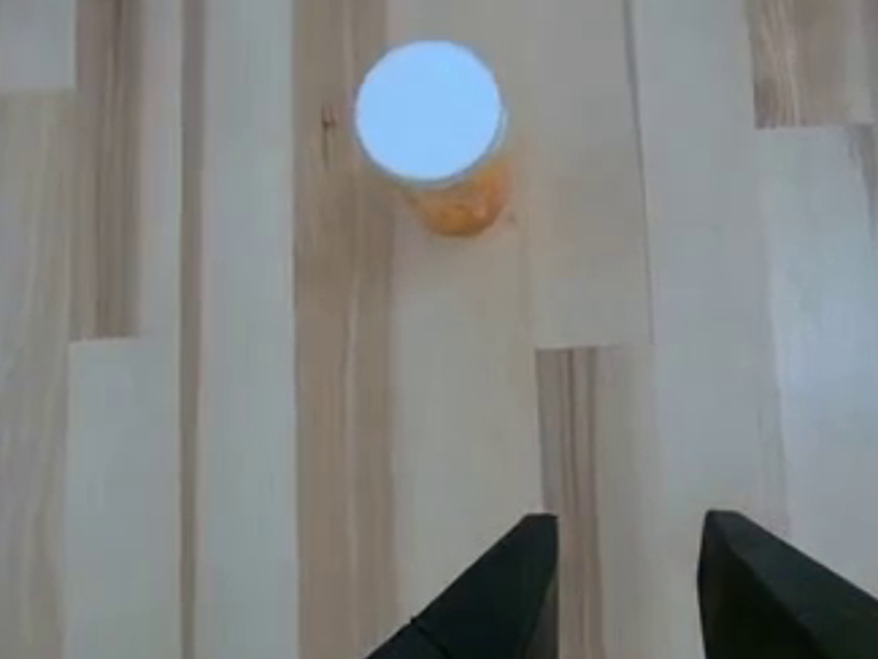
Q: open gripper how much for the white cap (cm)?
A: 4.4
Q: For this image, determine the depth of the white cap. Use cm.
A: 26.8
